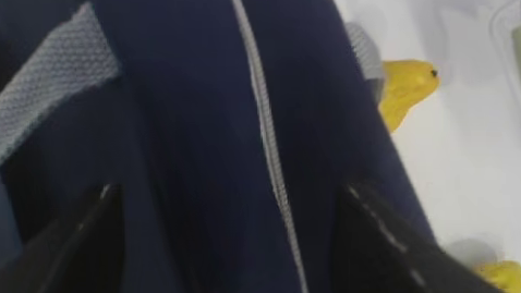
The gap between the jaw tips and the bag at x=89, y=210 is about 3.5 cm.
